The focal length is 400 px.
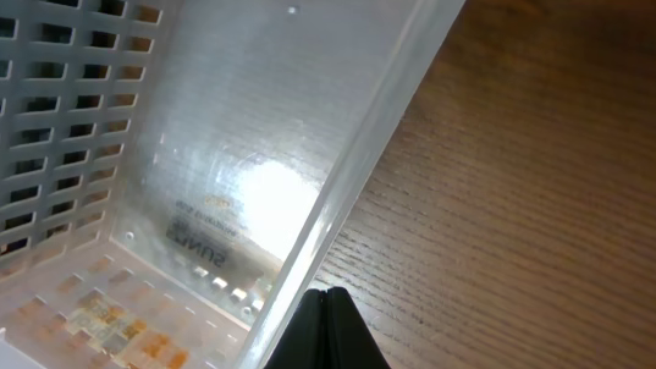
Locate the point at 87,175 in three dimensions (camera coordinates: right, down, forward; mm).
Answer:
(-118, -5, 191)

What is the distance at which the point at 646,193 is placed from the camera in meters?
0.152

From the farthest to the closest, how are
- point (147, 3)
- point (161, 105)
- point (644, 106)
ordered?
point (161, 105) → point (147, 3) → point (644, 106)

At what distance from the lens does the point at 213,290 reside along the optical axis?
0.712ft

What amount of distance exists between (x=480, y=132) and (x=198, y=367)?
173 mm

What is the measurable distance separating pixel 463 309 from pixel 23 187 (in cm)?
19.9

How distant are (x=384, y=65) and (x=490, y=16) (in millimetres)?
44

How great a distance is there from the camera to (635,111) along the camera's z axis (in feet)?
0.481

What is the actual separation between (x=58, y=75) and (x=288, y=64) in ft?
0.305

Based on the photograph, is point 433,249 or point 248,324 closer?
point 433,249

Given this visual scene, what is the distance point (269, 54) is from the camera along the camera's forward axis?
175 mm

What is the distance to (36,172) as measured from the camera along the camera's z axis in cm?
16.4

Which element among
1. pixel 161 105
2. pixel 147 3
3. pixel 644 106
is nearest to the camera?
pixel 644 106

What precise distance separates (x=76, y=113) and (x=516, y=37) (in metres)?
0.183

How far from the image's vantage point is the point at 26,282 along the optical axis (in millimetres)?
191

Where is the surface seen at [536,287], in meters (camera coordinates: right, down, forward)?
(0.089, 0.044, 0.172)

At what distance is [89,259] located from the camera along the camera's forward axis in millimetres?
216

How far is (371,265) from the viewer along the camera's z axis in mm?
190

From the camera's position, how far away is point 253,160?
0.623 feet

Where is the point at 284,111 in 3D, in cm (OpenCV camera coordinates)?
(-2.0, -3.3, 17.9)

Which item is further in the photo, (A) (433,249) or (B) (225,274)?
(B) (225,274)

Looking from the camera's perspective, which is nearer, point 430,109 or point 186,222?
point 430,109

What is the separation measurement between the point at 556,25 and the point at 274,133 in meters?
0.121
